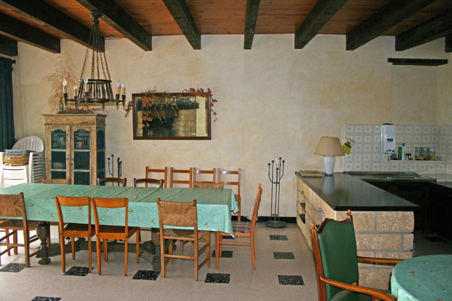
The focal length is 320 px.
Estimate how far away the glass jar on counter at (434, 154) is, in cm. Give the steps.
Edges: (433, 147), (433, 160)
Actual size ≈ 21.3 cm
Apparent size = 160 - 147 = 13 px
Depth = focal length * actual size / apparent size = 320 * 21.3 / 13 = 524.3 cm
